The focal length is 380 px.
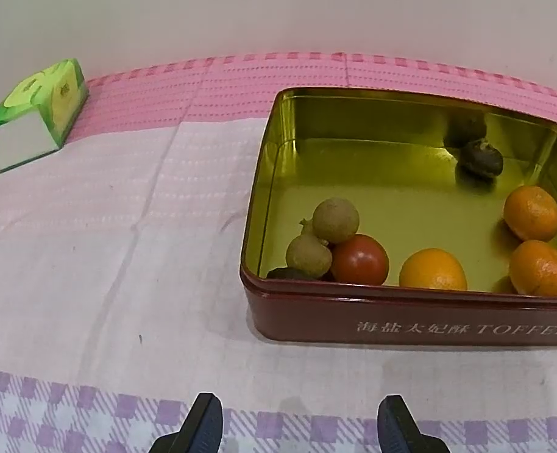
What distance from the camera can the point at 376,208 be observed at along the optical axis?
249 mm

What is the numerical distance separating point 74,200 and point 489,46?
1.591 ft

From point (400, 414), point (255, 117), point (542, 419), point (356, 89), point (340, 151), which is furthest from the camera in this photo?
point (255, 117)

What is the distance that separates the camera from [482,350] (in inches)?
6.86

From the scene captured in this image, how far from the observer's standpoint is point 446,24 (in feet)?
1.230

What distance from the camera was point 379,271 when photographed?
189mm

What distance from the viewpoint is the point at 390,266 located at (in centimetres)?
21.7

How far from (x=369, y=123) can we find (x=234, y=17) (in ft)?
0.822

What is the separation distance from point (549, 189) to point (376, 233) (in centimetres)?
17.1

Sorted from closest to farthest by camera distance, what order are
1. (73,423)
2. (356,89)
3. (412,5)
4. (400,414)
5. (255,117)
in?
1. (400,414)
2. (73,423)
3. (356,89)
4. (255,117)
5. (412,5)

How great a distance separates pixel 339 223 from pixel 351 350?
6.5 centimetres

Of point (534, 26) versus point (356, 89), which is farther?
point (534, 26)

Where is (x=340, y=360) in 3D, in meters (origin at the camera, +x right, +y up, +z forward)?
(0.031, -0.067, 0.179)

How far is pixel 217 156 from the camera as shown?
30.2 centimetres

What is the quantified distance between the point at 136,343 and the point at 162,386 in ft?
0.106

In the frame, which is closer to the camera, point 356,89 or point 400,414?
point 400,414

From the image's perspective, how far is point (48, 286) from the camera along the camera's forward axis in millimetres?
230

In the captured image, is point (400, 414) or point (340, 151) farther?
point (340, 151)

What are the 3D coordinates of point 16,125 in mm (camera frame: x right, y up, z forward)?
(-276, 123, 319)

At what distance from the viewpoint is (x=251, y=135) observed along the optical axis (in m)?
0.315

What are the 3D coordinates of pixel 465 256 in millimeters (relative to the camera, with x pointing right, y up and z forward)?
(118, -15, 217)

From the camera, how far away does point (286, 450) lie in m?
0.150

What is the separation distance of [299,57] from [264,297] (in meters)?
0.354
